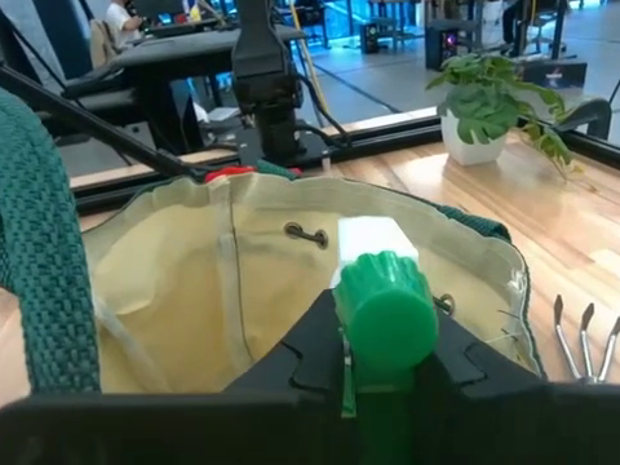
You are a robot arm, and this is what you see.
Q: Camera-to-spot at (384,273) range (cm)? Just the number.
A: 8
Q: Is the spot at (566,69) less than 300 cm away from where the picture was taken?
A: Nope.
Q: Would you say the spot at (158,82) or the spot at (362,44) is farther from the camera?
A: spot at (362,44)
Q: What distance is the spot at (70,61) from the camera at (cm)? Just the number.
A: 461
